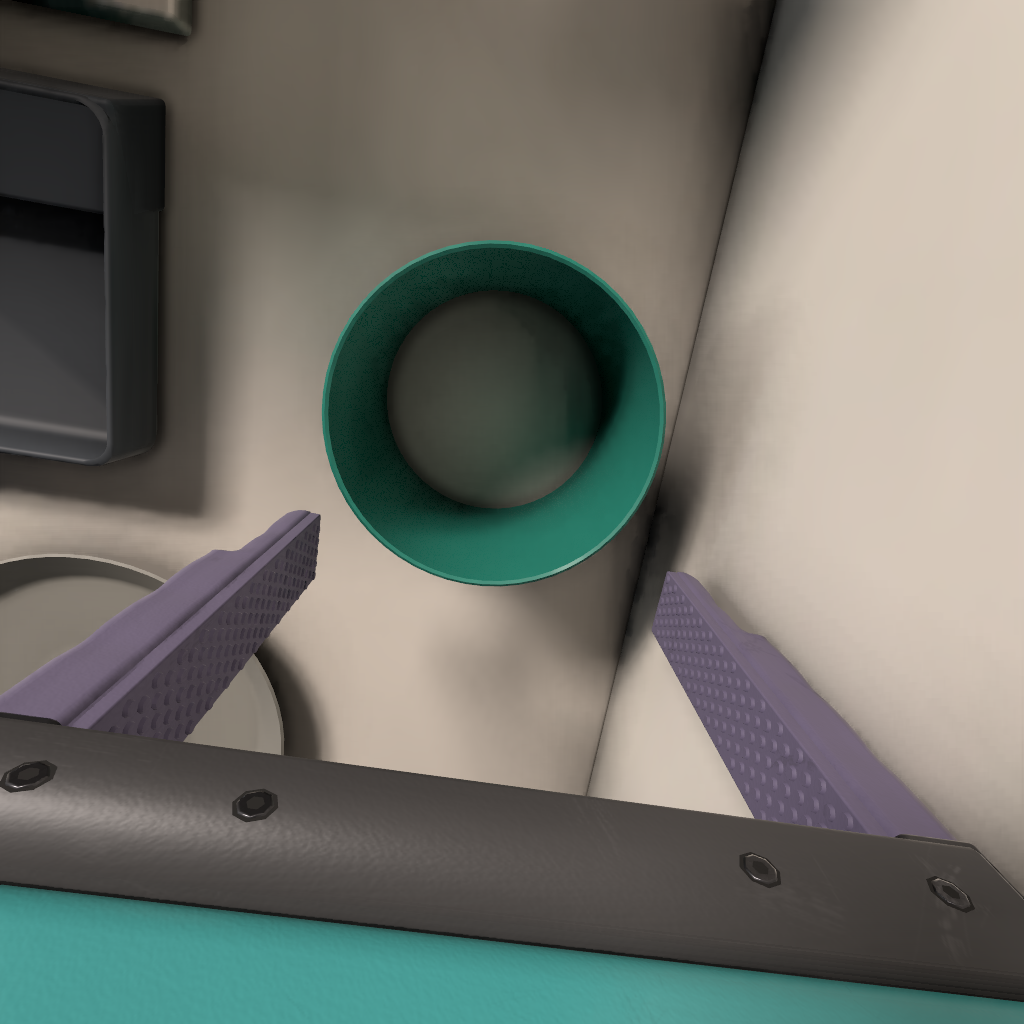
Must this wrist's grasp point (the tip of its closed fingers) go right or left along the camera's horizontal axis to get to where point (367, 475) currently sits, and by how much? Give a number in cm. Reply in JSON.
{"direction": "left", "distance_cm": 4.6}

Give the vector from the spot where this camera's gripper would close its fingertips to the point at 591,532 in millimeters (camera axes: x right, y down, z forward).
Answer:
(36, -15, 3)

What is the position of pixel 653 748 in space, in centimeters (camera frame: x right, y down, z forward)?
(5.7, 9.6, 23.7)

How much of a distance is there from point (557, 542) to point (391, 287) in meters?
0.105

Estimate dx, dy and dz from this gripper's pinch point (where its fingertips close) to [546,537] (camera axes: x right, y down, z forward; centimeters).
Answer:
(2.1, -1.2, 2.3)

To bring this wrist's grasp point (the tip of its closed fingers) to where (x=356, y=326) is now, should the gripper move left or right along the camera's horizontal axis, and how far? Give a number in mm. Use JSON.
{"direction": "left", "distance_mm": 41}

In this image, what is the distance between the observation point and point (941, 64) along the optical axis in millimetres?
129

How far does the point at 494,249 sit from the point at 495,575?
0.105 m

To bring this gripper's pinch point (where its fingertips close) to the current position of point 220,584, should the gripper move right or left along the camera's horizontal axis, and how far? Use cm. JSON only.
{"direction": "left", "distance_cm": 6.0}

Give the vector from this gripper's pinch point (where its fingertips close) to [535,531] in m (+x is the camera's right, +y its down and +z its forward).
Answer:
(0.017, -0.014, 0.033)

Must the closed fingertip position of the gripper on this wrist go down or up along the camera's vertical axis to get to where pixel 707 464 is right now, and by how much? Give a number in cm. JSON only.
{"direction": "up", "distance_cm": 4.0}

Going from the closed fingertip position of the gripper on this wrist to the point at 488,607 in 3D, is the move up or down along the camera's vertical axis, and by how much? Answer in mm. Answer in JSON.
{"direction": "down", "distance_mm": 26}

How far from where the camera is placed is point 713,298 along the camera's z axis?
0.247 meters

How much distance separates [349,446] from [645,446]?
0.103 m

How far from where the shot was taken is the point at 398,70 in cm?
22.9

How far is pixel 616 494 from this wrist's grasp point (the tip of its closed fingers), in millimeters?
54

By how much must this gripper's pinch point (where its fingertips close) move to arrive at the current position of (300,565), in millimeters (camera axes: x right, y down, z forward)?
(-60, -5, -23)

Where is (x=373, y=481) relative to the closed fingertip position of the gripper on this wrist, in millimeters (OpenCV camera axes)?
(-45, -33, 11)

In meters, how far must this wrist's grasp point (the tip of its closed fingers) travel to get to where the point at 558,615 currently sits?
0.096

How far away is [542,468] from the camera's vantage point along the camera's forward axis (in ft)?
0.894
